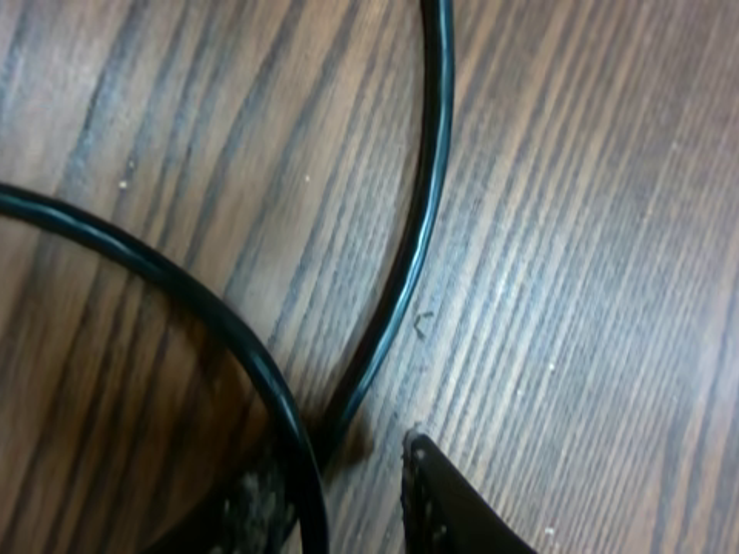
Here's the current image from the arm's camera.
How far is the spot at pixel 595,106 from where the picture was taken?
11 cm
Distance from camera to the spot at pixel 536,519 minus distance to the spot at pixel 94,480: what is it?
4 cm
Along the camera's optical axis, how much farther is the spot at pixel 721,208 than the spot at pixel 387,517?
3 cm
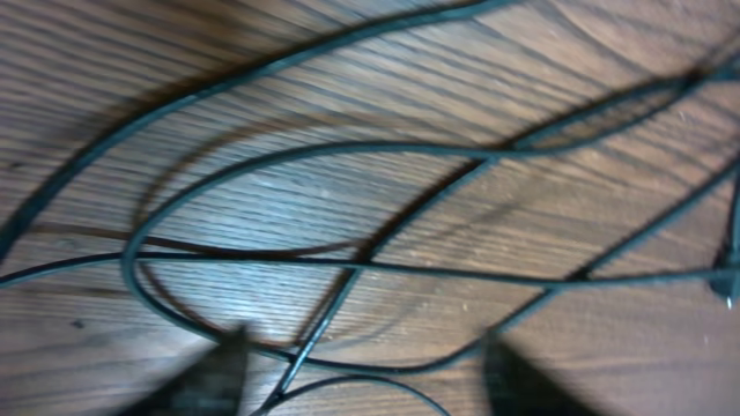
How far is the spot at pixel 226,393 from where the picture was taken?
7 cm
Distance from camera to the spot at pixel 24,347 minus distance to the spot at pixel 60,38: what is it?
5 cm
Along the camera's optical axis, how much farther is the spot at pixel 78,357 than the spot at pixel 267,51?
5 cm
